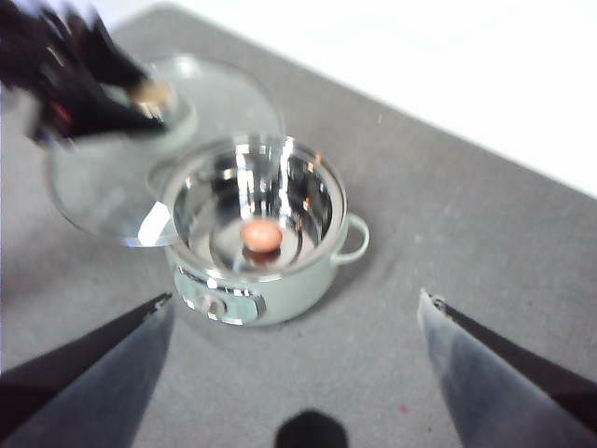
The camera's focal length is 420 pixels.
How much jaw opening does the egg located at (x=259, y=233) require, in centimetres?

5.6 cm, roughly.

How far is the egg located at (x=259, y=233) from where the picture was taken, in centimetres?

It's about 55.9 cm away.

